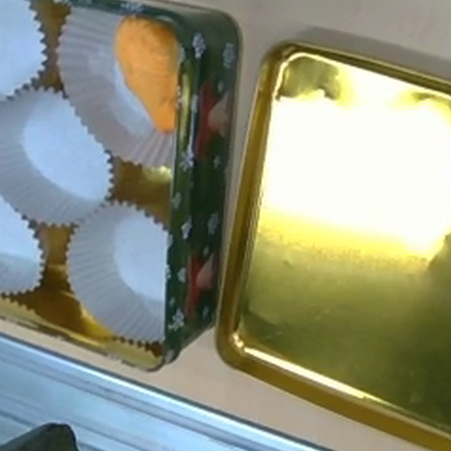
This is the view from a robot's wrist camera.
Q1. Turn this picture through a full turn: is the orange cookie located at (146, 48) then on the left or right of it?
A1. Left.

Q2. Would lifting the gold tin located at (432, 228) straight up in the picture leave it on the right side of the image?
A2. Yes.

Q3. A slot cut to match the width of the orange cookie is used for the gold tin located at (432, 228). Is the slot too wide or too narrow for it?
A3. Too narrow.

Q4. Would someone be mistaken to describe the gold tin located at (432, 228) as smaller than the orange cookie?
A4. Yes.

